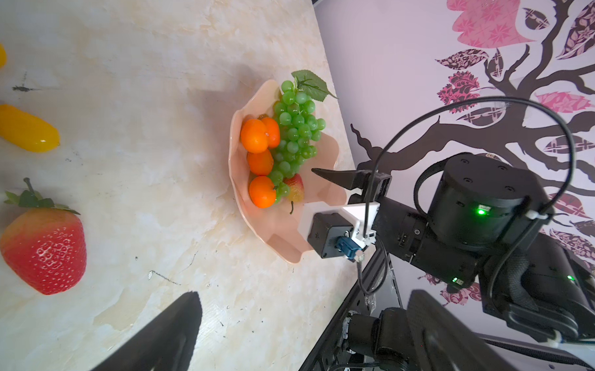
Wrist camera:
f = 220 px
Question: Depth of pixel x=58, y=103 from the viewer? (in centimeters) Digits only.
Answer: 19.1

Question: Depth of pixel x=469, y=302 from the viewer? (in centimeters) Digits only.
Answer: 61.7

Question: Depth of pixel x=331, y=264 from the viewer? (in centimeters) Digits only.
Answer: 47.2

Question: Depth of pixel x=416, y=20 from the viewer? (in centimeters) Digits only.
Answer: 53.7

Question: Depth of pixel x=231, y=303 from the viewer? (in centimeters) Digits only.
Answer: 28.5

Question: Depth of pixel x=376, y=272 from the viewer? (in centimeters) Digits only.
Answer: 63.2

